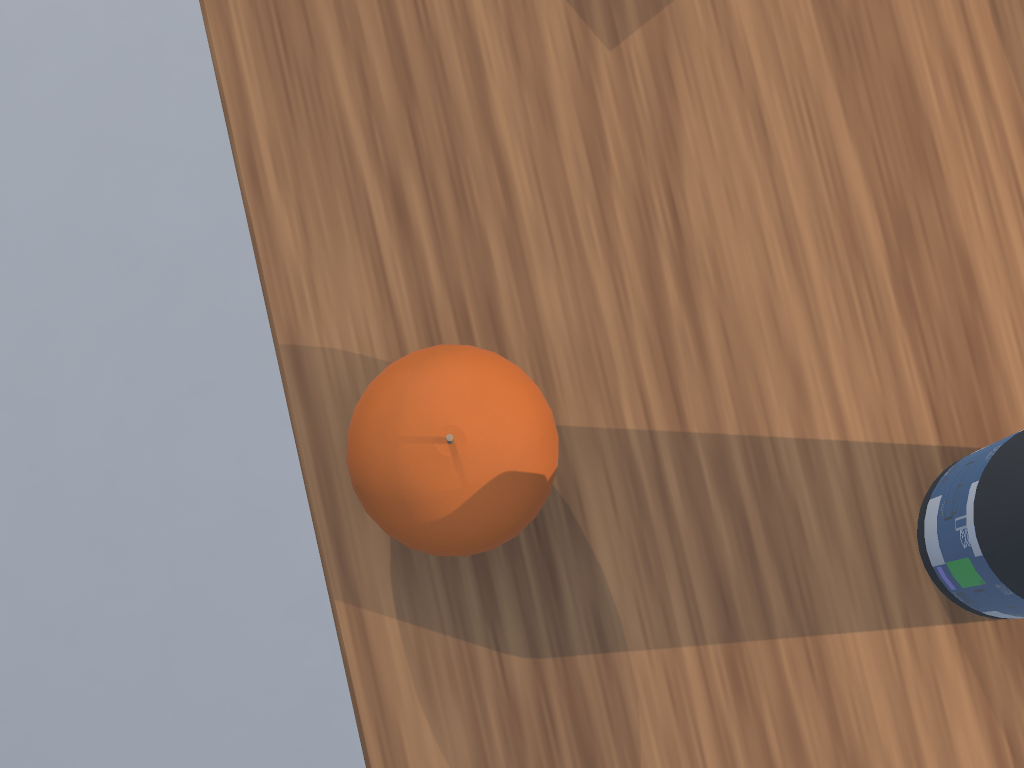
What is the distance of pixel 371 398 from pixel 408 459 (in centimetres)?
3.1

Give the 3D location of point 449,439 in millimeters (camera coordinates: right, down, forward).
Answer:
(-22, 19, 754)

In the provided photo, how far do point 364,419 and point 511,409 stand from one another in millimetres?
53

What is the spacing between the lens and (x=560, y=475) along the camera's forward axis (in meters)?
0.834

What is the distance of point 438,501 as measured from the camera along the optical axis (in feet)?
2.513

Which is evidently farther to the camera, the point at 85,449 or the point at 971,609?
the point at 85,449

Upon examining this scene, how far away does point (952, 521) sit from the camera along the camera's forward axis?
76.5 cm

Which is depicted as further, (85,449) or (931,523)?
(85,449)

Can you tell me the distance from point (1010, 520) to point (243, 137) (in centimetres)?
33.4

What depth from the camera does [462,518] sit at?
0.769 meters

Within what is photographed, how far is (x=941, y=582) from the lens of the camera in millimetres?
816

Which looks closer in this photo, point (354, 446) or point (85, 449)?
point (354, 446)

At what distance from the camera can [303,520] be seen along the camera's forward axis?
177.1 centimetres

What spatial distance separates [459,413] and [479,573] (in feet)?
0.290

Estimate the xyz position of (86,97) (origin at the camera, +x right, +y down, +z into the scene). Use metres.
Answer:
(-0.353, -0.238, 1.815)

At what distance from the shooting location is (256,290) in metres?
1.795

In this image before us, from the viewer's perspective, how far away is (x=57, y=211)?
180.3cm

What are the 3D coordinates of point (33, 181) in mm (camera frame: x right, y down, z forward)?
(-395, -167, 1806)

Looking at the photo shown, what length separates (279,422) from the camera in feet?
5.843

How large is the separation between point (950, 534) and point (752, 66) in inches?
8.09

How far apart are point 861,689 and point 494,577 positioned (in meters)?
0.145
